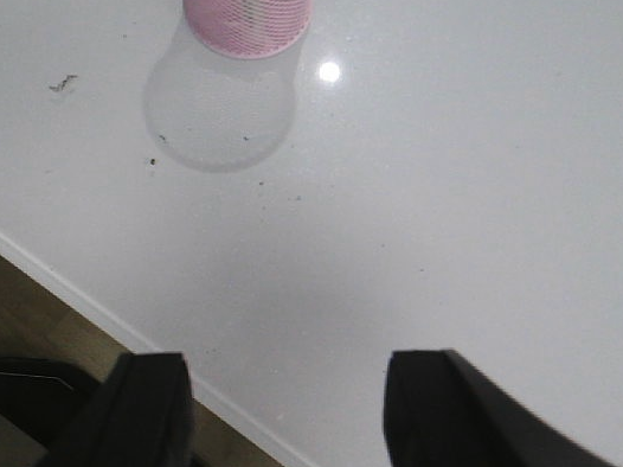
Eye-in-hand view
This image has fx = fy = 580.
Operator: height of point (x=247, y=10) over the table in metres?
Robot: approximately 0.045 m
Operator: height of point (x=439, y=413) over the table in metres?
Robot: approximately 0.219 m
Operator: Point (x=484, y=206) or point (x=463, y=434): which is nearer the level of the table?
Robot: point (x=484, y=206)
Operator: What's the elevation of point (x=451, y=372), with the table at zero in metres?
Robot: approximately 0.212 m
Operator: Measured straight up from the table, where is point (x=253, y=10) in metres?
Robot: approximately 0.045 m
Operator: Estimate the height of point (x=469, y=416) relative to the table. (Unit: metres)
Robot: approximately 0.221 m
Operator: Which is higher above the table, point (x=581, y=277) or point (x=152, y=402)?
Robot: point (x=152, y=402)
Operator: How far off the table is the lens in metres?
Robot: approximately 0.318 m
